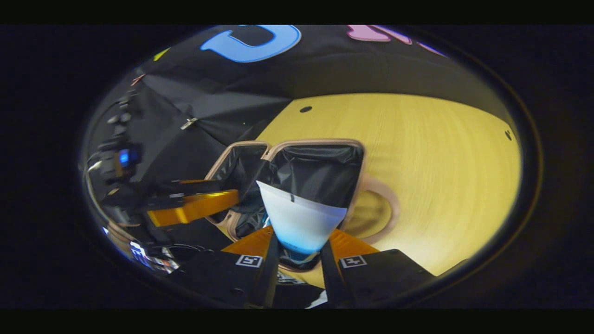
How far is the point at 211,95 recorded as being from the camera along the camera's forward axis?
39.2cm

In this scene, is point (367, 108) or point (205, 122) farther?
point (205, 122)

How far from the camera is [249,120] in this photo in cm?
61.9

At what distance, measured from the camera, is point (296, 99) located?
0.574m

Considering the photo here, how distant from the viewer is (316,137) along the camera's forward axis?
41.0cm

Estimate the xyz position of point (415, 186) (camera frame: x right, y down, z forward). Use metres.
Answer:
(0.235, 0.019, 0.198)

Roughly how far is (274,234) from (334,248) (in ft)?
0.184

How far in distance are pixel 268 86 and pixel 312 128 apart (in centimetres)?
31.0

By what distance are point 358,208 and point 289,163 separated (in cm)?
21.5

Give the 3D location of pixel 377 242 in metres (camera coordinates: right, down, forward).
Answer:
(0.141, 0.130, 0.190)

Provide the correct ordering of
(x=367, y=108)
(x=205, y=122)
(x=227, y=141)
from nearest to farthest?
1. (x=367, y=108)
2. (x=205, y=122)
3. (x=227, y=141)

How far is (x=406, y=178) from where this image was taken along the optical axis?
216 mm

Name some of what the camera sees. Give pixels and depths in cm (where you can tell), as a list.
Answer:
- suitcase (319,172): 32.1 cm
- tube (300,223)

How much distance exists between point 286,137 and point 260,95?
0.277 meters

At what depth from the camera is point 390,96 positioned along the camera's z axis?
330 mm

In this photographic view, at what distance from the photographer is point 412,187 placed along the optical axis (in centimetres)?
20.1

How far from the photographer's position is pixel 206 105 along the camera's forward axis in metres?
0.431

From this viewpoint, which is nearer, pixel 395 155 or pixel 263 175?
pixel 395 155
